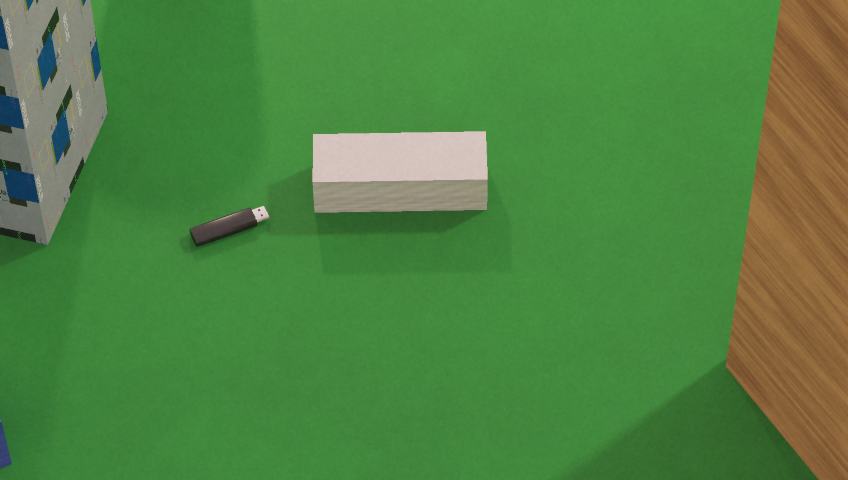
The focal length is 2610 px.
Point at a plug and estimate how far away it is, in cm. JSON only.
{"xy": [227, 225], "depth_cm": 131.1}
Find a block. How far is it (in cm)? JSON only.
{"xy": [400, 172], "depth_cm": 130.7}
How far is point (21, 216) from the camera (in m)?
1.297
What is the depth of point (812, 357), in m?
1.174
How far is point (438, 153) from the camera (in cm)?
131.4
